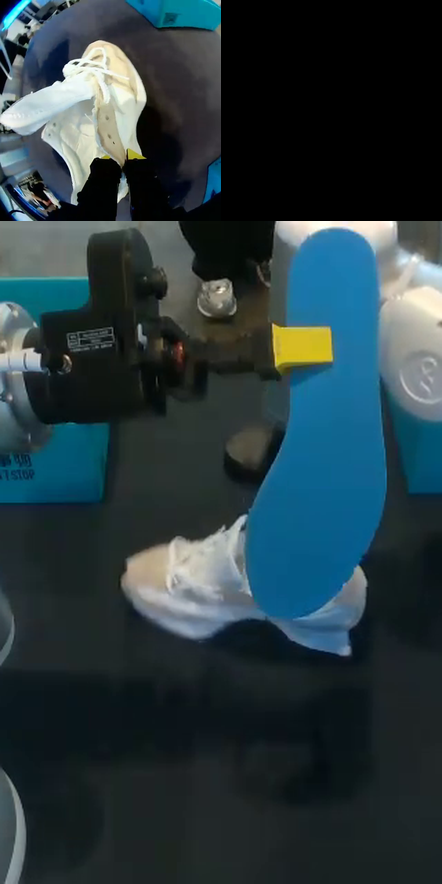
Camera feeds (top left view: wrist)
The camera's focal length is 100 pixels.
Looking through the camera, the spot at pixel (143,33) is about 182 millimeters away.
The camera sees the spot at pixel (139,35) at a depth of 185 millimeters.
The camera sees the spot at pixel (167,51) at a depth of 167 millimeters.
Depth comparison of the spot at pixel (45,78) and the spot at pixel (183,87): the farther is the spot at pixel (45,78).
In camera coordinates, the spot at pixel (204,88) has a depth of 140 millimeters.
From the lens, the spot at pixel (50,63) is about 266 millimeters away.
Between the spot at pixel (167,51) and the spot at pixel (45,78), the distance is 372 millimeters.
